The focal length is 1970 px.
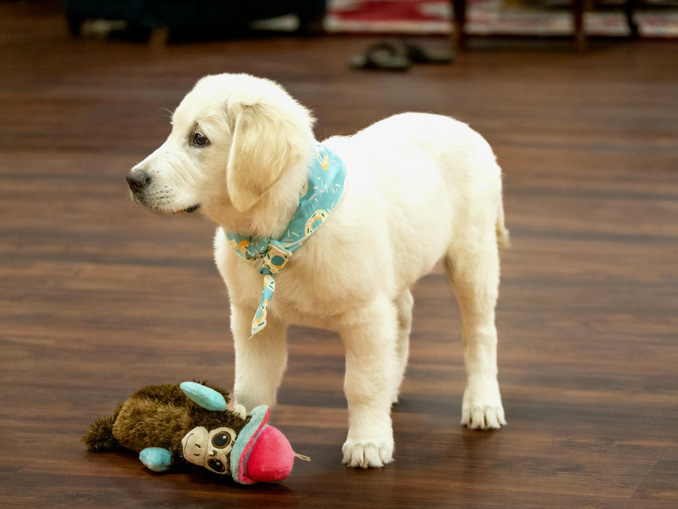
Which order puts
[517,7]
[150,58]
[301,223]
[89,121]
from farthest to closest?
[517,7]
[150,58]
[89,121]
[301,223]

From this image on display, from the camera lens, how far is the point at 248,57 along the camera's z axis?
15412 millimetres

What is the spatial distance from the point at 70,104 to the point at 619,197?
16.1 feet

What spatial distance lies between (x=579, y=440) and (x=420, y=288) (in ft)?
7.38

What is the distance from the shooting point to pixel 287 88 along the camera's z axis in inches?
512

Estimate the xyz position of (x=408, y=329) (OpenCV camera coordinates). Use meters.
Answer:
(0.18, 0.19, 5.02)

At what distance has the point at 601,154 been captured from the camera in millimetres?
9910

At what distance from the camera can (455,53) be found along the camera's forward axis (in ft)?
52.0

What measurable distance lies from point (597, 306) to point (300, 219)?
242 cm

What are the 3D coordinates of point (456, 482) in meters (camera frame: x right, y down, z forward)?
(0.25, 0.48, 4.14)

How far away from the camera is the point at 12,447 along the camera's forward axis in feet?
14.5

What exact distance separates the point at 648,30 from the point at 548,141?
24.6ft

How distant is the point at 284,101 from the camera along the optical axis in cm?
390

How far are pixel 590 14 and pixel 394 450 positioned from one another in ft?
49.7

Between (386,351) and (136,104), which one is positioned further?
(136,104)

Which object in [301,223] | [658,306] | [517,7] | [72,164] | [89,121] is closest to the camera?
[301,223]

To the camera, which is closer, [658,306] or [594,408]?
[594,408]

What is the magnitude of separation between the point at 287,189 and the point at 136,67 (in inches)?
435

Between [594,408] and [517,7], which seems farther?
[517,7]

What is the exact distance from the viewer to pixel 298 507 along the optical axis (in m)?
3.93

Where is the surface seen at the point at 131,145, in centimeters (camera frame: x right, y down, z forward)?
(-109, -57, 1035)

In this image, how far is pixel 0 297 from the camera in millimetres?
6317

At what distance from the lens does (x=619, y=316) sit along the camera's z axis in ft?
19.7
